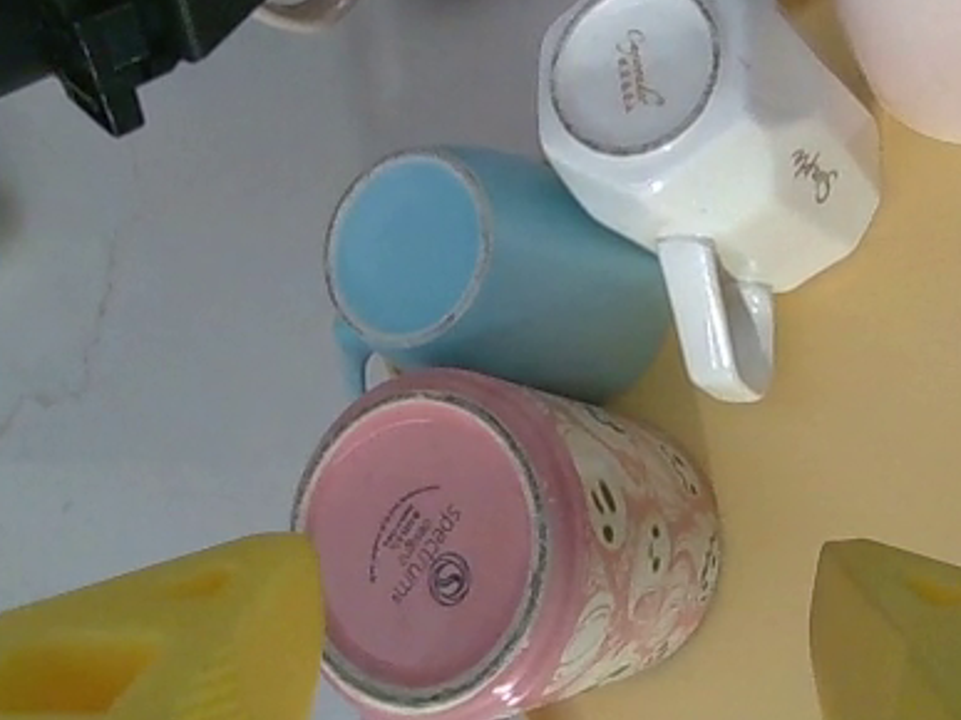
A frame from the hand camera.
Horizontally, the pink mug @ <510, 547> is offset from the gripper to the left.
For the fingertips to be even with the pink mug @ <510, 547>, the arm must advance 101 millimeters.
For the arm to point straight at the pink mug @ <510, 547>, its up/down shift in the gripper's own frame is 95 millimeters down.
